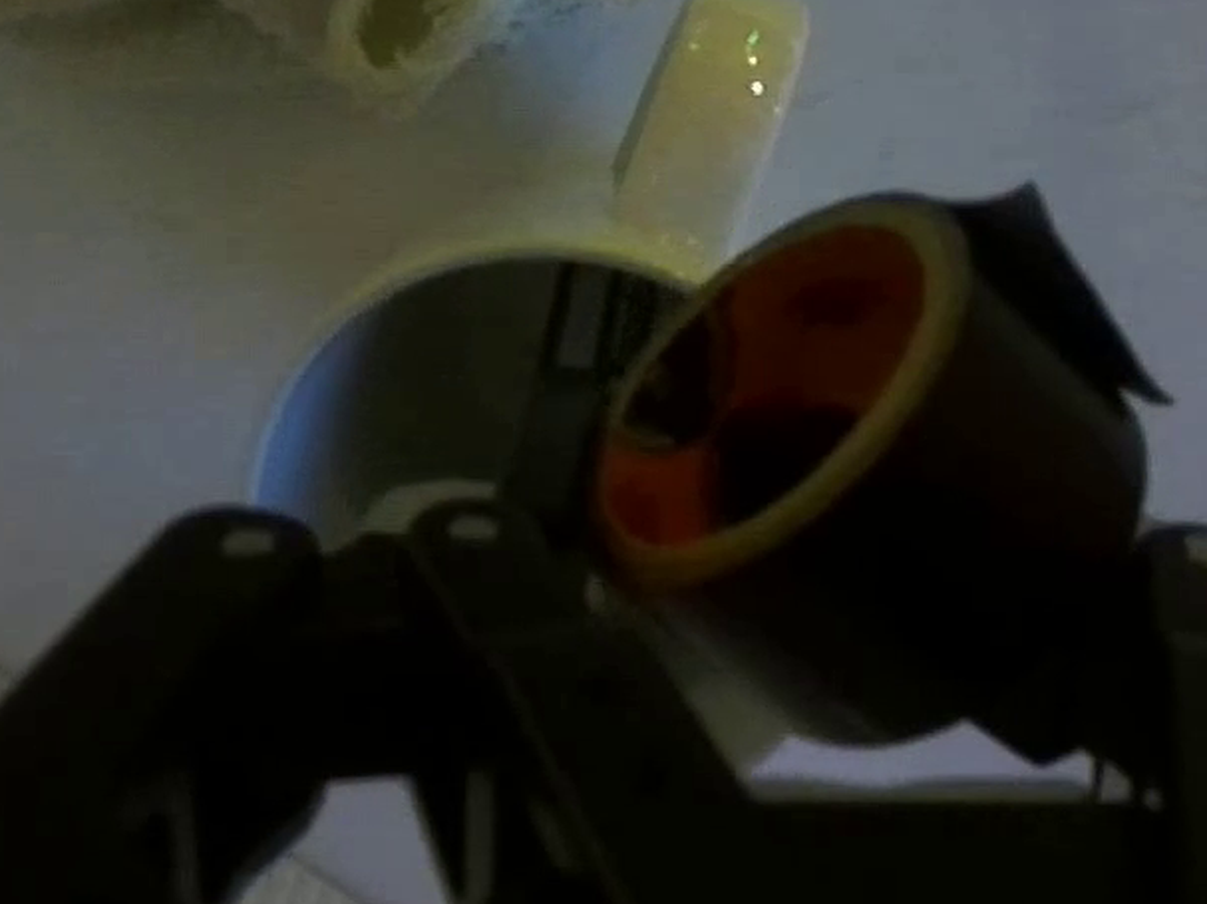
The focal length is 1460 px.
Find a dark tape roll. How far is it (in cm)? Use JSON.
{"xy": [871, 434], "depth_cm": 12.6}
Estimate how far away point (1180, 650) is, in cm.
10.1
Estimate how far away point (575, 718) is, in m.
0.09
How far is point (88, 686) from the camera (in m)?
0.10
